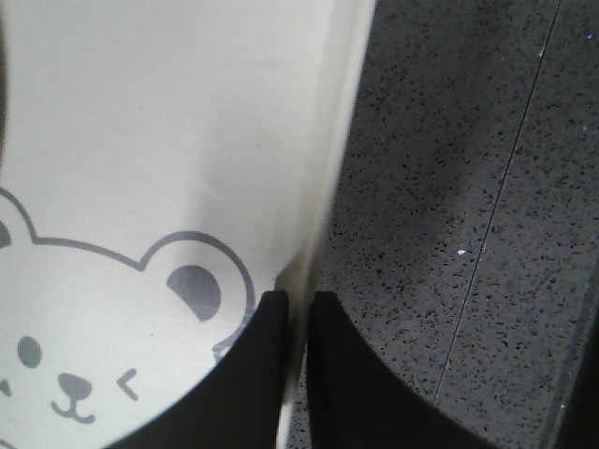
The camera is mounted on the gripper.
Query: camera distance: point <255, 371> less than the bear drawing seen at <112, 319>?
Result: Yep.
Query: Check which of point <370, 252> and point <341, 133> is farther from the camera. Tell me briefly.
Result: That would be point <370, 252>.
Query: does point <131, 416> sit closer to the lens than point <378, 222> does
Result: Yep.
